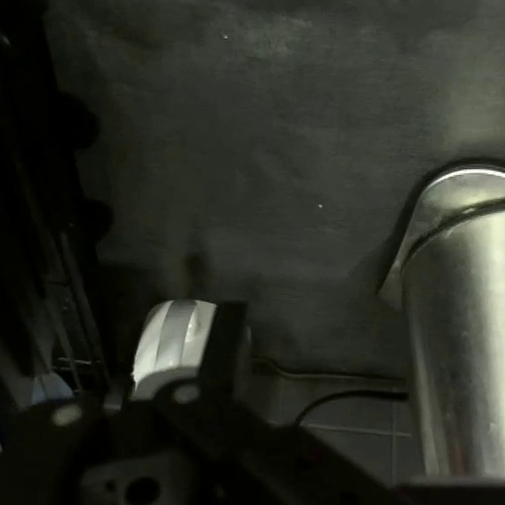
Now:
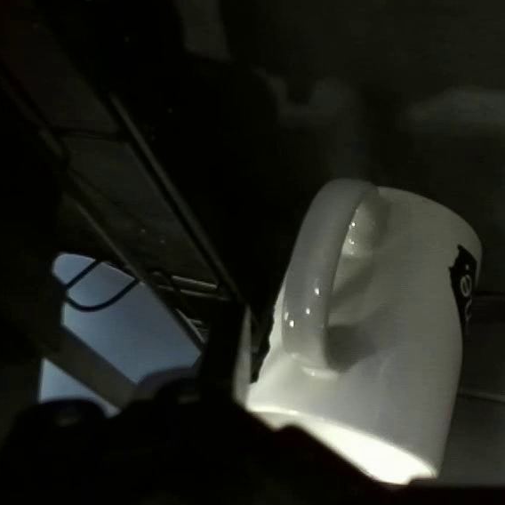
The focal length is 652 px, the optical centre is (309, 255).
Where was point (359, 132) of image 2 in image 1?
[187, 282]
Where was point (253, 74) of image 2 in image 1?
[129, 251]
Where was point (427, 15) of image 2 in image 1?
[229, 235]
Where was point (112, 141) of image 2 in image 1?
[56, 295]
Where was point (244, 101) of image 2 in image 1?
[120, 264]
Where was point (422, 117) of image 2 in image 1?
[223, 277]
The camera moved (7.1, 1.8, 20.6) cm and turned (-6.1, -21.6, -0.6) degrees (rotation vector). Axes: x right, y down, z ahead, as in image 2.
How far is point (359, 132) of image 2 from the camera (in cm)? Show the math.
Match in image 1: (187, 282)
Lens distortion: small
With the camera's turn undone = (187, 282) rotated by (6.1, 21.6, 0.6) degrees = (436, 212)
Parallax in y = 212 − 132 = 80 px
Pixels from centre = 212 − 255 = -43 px
Depth = (focal length × move down − pixels from centre × move ahead) / parallax = (652 × 1.8 − (-43) × 20.6) / 80 = (1173.6 − (-885.8)) / 80 = 2059.4 / 80 = 25.7 cm
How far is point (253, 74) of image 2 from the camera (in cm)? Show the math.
Match in image 1: (129, 251)
Lens distortion: small
With the camera's turn undone = (129, 251) rotated by (6.1, 21.6, 0.6) degrees = (380, 181)
Parallax in x = 380 − 253 = 127 px
Pixels from centre = 380 − 309 = 71 px
Depth = (focal length × move right − pixels from centre × move ahead) / parallax = (652 × 7.1 − 71 × 20.6) / 127 = (4629.2 − 1462.6) / 127 = 3166.6 / 127 = 24.9 cm
